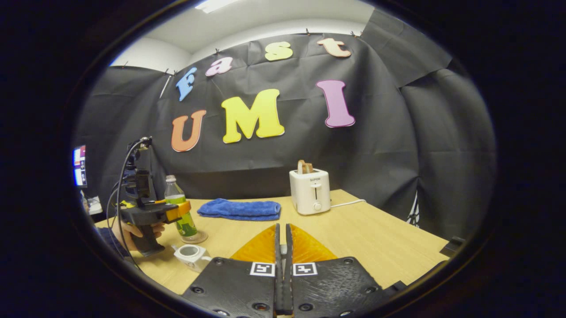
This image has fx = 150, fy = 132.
What is the distance between the camera and the coaster at pixel (194, 238), in cm? Just the number.
28.4
distance camera the spot at pixel (268, 172)
Report lengths in cm. Just the number.
69.4
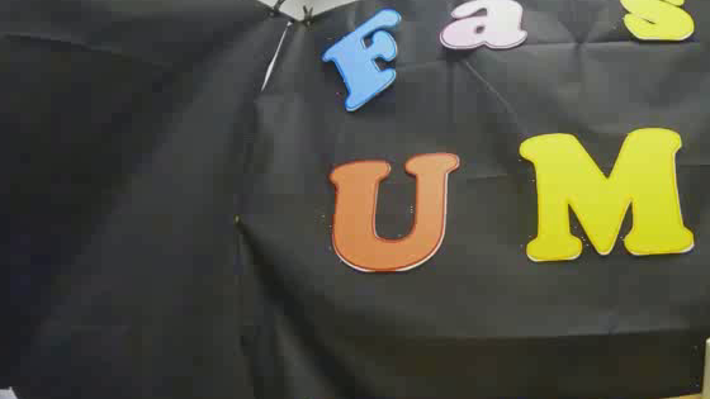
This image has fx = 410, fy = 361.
What is the distance between the camera and the spot at pixel (171, 278), in cm? Just the number.
84.5
distance camera the spot at pixel (241, 91)
Report lengths in cm. Just the number.
112.9
